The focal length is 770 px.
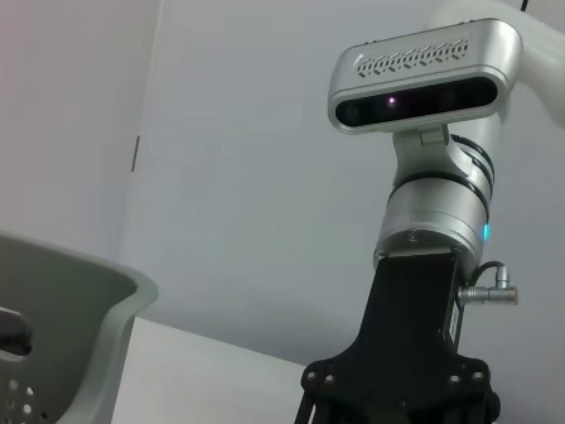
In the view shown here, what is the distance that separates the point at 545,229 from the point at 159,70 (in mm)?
465

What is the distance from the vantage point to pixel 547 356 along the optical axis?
2.719 ft

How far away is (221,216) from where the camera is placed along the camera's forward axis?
900mm

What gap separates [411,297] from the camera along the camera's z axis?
426 millimetres

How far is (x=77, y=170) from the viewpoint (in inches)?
31.70

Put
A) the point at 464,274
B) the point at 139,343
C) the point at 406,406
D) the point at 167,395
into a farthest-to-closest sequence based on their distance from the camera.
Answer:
the point at 139,343 → the point at 167,395 → the point at 464,274 → the point at 406,406

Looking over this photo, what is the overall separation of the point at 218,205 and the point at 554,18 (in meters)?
0.412

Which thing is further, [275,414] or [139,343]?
[139,343]

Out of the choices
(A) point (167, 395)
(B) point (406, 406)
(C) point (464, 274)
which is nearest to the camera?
(B) point (406, 406)

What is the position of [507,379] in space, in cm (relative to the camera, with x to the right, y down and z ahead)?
(24.9, 18.5, 84.1)

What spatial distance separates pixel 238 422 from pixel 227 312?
0.817 feet

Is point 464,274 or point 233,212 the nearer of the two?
point 464,274

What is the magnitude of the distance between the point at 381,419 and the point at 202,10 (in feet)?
1.994

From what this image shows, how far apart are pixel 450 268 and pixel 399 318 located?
44mm

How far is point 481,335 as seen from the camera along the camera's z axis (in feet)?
2.768

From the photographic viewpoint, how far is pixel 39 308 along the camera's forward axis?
1.267 feet

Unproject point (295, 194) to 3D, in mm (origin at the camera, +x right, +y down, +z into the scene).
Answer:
(15, -19, 876)

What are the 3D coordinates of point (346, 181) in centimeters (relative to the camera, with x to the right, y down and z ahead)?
(7.1, -3.5, 86.1)

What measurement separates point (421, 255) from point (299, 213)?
433 millimetres

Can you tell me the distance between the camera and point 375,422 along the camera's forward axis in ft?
1.279

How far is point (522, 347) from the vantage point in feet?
2.737

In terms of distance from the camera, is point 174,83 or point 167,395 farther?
point 174,83

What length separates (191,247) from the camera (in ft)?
2.995
